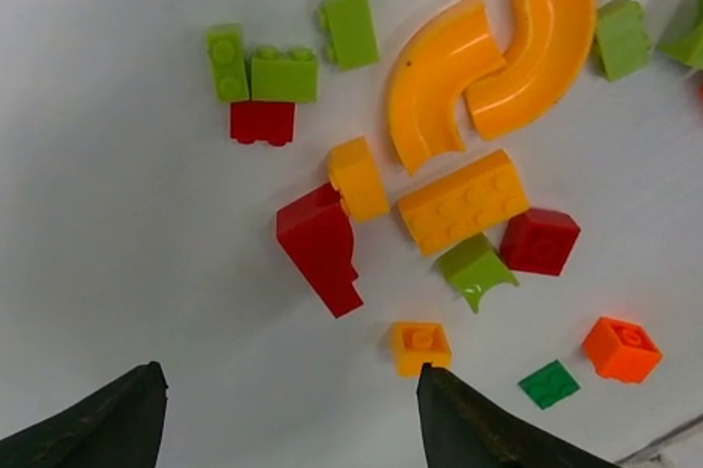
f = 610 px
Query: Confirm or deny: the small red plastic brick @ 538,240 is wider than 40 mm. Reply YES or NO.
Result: NO
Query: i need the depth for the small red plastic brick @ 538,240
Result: Around 6.6 in.
